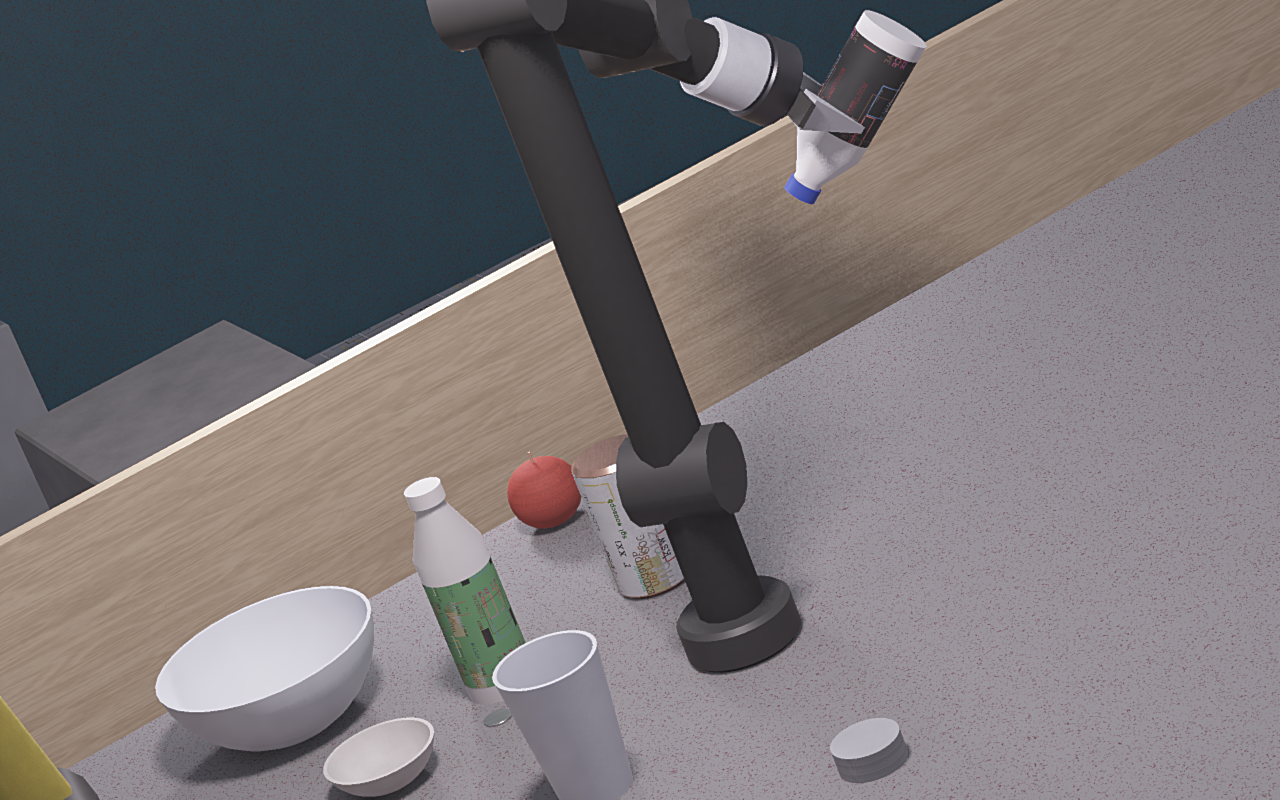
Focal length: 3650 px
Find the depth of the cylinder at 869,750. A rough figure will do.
2.6 meters
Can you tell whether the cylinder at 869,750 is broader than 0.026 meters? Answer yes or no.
Yes
